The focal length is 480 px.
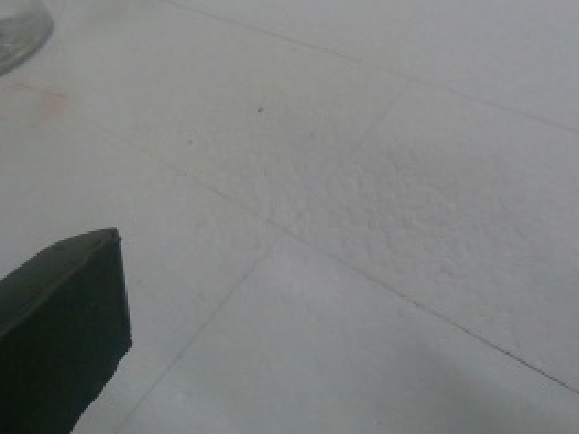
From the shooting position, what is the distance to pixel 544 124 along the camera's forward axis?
18.1cm

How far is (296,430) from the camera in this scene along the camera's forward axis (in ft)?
0.452

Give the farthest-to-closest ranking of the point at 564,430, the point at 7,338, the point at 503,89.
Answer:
the point at 503,89 → the point at 564,430 → the point at 7,338

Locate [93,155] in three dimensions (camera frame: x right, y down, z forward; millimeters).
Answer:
(-88, -28, 222)

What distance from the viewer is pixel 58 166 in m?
0.223

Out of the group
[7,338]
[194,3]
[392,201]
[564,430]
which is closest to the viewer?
[7,338]

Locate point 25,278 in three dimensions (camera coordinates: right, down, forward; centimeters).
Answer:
(-3.8, 0.9, 7.2)

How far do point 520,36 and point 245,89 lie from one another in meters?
0.130

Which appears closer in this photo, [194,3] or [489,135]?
[489,135]

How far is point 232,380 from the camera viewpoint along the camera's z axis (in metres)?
0.150

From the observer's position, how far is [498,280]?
0.150m

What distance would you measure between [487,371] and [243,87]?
0.163 meters

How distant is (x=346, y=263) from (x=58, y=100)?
18.1 cm

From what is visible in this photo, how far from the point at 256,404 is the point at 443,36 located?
0.183 m

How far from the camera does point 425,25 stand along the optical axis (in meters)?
0.230

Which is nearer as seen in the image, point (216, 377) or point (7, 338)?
point (7, 338)

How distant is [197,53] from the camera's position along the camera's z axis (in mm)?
253

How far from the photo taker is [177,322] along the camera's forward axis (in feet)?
0.543

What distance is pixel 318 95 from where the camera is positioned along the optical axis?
8.51 inches

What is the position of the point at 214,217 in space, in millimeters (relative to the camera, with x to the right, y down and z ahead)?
(-29, 0, 188)

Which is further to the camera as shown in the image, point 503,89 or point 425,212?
point 503,89

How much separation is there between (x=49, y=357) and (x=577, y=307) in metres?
0.141

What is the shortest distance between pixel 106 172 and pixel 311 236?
100mm
